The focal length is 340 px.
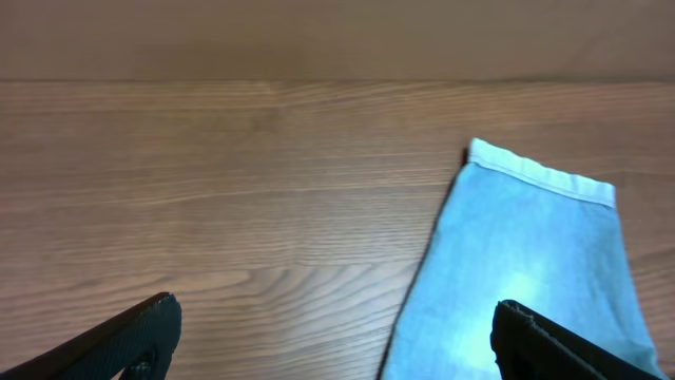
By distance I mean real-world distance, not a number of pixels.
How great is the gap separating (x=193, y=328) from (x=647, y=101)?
69.1cm

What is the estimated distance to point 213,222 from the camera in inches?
14.75

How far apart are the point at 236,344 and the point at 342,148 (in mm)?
247

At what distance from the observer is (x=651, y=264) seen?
0.403 metres

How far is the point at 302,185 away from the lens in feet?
1.323

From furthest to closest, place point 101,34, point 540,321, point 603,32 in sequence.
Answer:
point 603,32, point 101,34, point 540,321

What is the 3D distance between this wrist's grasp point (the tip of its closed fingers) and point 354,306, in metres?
0.271

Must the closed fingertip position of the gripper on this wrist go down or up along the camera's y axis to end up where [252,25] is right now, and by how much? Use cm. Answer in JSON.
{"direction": "up", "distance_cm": 21.4}

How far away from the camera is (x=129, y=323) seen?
7.3 cm

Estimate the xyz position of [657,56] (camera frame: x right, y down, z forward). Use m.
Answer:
(0.462, -0.195, 0.493)

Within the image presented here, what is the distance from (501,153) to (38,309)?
52.8cm

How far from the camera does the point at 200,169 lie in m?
0.400

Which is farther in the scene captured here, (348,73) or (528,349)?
(348,73)

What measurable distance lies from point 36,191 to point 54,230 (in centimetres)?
5.4

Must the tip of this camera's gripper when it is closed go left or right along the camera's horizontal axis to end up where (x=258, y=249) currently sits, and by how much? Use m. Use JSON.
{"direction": "left", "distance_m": 0.085}

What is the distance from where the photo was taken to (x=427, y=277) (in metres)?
0.371

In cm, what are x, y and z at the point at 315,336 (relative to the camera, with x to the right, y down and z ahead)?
(-2.3, 14.3, 33.6)

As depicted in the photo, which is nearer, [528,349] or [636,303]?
[528,349]

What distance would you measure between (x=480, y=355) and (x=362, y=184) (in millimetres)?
219

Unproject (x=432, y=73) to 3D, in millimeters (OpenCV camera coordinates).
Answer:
(131, -164, 476)

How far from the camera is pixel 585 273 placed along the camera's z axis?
15.31 inches

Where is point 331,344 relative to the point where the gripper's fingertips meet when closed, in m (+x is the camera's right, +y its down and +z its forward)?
(-0.006, 0.117, 0.239)

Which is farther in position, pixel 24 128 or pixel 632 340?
pixel 24 128

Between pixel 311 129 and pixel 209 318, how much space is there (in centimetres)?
24.6

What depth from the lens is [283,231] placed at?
14.86 inches

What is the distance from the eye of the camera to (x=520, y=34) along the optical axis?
420mm

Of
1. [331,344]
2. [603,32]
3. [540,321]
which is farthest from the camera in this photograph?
[603,32]
